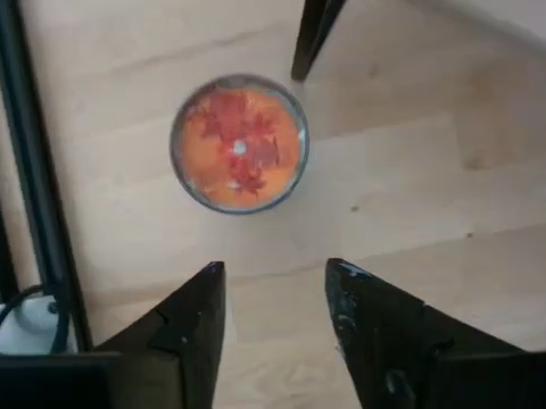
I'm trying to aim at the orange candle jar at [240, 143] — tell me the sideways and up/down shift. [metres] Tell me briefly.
Approximately 0.009 m to the left and 0.016 m up.
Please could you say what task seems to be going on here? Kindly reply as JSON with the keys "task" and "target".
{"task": "possibly reaching to pick up an object", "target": "round item with an orange and red leaf-patterned top"}
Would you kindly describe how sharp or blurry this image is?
Somewhat blurry, with soft detail
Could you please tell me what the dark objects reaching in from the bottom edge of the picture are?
The gripper's two fingers
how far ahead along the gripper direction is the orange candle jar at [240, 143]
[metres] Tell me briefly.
Looks like 0.127 m.
